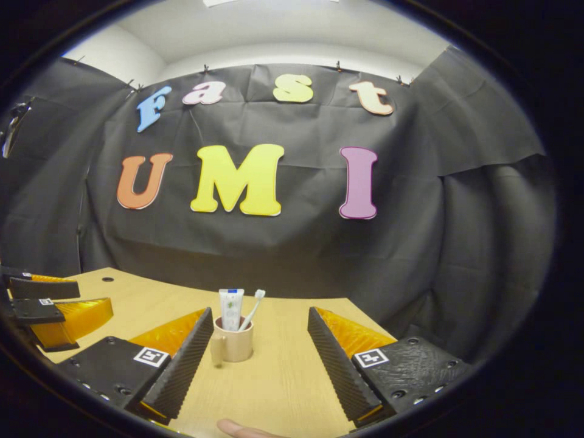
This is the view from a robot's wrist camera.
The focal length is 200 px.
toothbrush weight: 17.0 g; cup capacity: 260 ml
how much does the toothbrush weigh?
17.0 g
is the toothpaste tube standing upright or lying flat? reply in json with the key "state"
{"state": "upright"}
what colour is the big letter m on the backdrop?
yellow
Q: distance between pixel 261,79 and pixel 279,365? (in centimeters)
About 129.4 cm
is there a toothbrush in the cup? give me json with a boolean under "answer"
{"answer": true}
